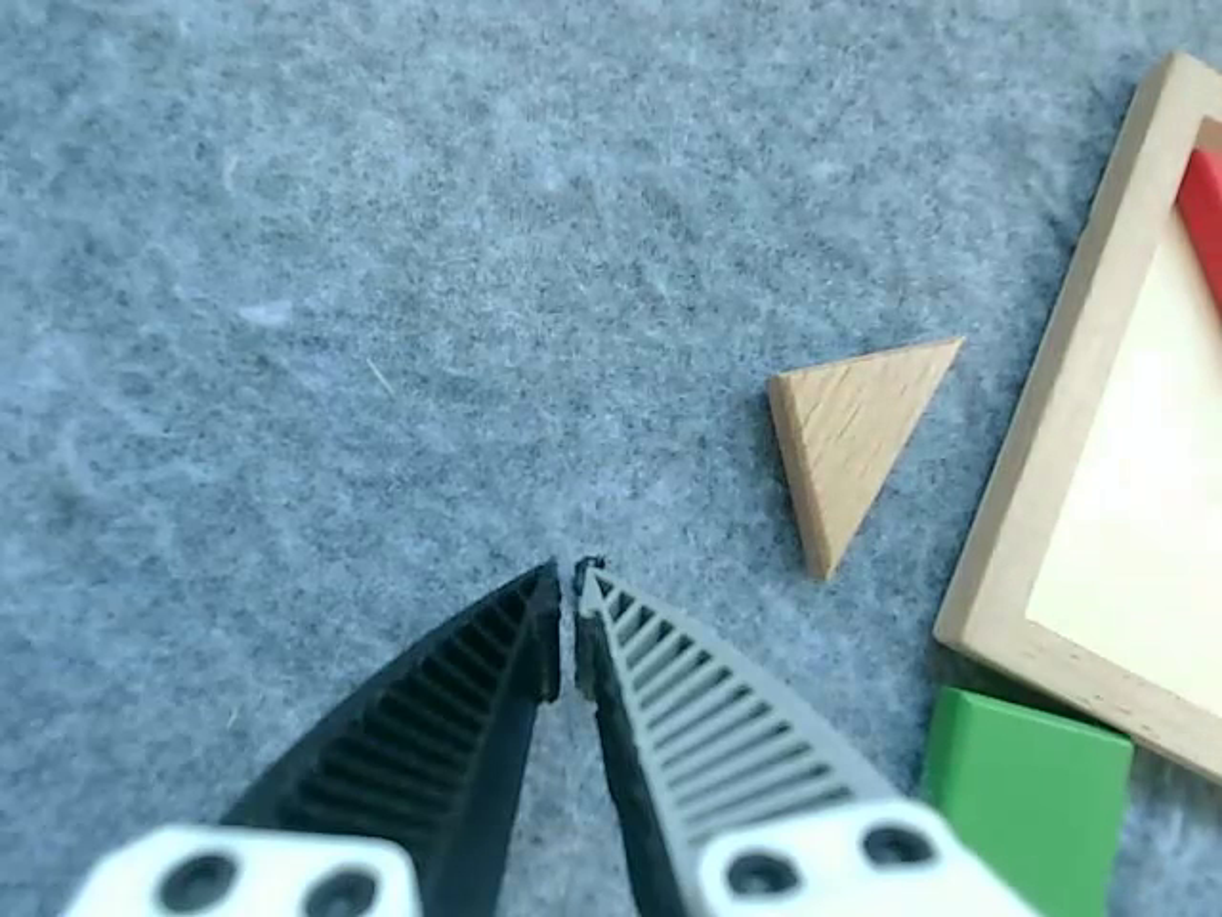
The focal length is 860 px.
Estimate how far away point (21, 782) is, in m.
0.120
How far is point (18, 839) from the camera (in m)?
0.119
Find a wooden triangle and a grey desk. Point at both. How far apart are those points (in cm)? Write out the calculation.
Wooden triangle: at (856, 434), depth ≈ 14.0 cm
Grey desk: at (380, 285), depth ≈ 13.6 cm
Offset in the image plane ≈ 7.9 cm
Depth offset = 14.0 − 13.6 = 0.4 cm
Total distance = √(offset in the image plane² + depth offset²) = √(7.9² + 0.4²) = 7.9 cm
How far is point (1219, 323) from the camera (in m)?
0.163
